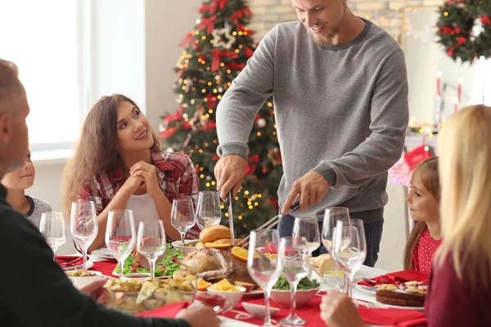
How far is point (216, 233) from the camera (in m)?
2.27
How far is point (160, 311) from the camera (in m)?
1.67
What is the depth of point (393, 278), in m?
2.05
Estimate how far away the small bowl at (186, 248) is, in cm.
253.0
